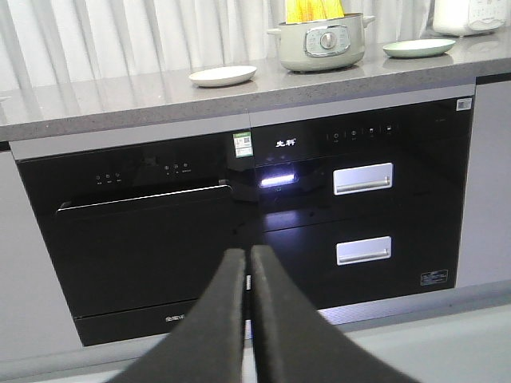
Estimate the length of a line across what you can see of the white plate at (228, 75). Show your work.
Physical size ≈ 17.1 cm
Edges: (191, 80), (254, 72)
Size in pixels = √((254 − 191)² + (80 − 72)²) = 64 px
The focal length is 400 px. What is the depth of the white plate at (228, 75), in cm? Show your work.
Depth = focal length × physical size / size in pixels = 400 × 17.1 / 64 = 106.9 cm
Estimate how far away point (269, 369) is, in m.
0.07
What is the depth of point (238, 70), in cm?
118.6
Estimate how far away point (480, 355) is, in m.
1.16
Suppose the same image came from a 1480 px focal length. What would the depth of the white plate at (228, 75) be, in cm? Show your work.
Depth = focal length × physical size / size in pixels = 1480 × 17.1 / 64 = 395.4 cm
